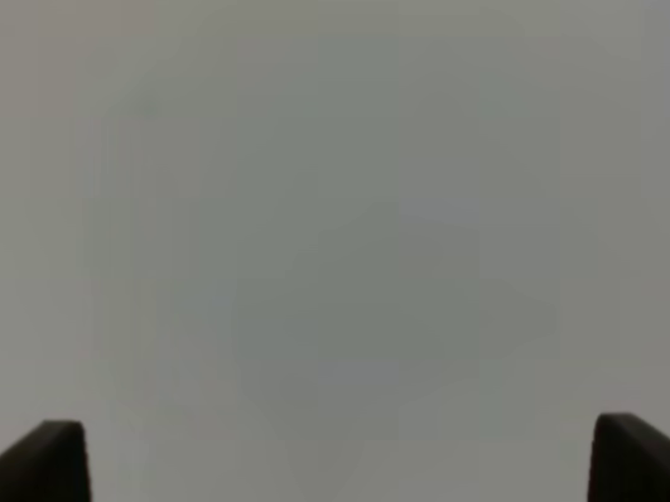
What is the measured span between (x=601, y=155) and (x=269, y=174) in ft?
0.565

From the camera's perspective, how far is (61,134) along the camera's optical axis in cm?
37.7

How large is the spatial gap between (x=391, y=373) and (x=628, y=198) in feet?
0.504

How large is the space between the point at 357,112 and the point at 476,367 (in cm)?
14.2

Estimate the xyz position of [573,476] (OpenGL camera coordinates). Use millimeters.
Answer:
(117, -111, -383)

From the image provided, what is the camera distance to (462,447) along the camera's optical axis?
14.92 inches

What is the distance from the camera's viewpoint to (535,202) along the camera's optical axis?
0.398 metres

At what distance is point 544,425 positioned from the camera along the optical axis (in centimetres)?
38.5

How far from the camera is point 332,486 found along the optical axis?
37.0cm

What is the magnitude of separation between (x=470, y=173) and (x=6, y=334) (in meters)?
0.240

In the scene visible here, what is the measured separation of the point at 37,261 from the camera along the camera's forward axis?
369 millimetres

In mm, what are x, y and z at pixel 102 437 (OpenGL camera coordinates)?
(-109, -88, -362)

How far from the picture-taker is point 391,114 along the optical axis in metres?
0.395

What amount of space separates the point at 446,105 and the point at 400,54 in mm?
35

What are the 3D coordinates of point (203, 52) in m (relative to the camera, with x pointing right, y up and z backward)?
(-0.066, 0.100, -0.388)

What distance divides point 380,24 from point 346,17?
18 mm

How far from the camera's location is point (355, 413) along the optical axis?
376 millimetres

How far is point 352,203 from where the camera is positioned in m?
0.388
